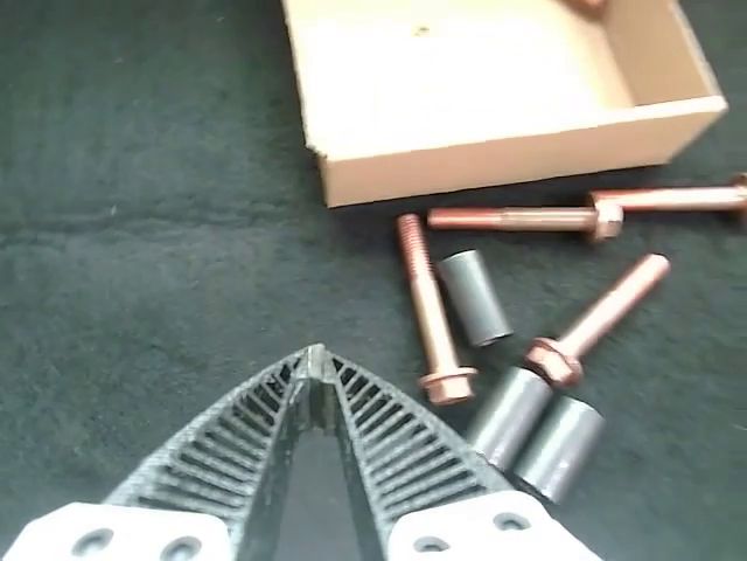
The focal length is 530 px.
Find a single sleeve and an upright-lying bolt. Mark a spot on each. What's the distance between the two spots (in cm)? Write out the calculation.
Single sleeve: pixel (473, 298), depth ≈ 20.2 cm
Upright-lying bolt: pixel (426, 309), depth ≈ 20.0 cm
Difference across the image ≈ 1.8 cm
Depth difference = 20.2 − 20.0 = 0.2 cm
Straight-line distance = √(difference across the image² + depth difference²) = √(1.8² + 0.2²) = 1.8 cm
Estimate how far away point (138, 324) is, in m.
0.196
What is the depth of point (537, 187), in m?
0.229
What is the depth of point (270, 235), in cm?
21.0
